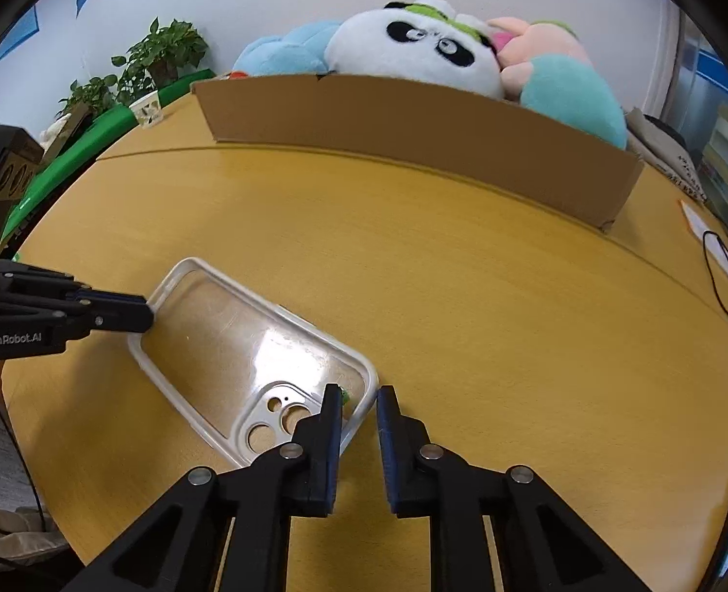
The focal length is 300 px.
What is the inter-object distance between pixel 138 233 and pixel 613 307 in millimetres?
403

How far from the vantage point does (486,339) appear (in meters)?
0.150

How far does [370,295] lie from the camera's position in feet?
0.551

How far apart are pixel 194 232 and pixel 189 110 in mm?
442

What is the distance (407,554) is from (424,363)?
9.3cm

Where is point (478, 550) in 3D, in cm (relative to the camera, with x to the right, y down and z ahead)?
(2.3, 4.9, 4.0)

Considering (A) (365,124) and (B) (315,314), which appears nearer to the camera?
(B) (315,314)

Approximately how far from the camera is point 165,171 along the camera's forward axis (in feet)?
0.932

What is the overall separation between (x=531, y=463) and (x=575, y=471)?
31mm

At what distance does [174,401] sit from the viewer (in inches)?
5.24

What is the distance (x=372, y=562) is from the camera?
9.1 cm

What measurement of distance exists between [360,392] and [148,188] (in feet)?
1.086

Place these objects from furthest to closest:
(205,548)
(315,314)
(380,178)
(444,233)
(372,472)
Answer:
1. (380,178)
2. (444,233)
3. (315,314)
4. (372,472)
5. (205,548)

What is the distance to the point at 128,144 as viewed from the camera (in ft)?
1.299

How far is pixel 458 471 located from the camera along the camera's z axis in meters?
0.067

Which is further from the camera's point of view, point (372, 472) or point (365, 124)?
point (365, 124)

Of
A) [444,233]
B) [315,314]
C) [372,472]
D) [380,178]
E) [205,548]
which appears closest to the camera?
[205,548]

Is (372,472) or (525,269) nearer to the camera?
(372,472)

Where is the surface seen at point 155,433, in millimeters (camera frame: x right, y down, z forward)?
(-116, 75, 124)

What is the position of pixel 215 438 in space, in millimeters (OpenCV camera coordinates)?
(-73, 69, 123)

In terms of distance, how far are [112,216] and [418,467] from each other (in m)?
0.385

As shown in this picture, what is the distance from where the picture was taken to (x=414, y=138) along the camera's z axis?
0.707ft

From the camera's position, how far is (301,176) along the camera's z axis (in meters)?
0.240
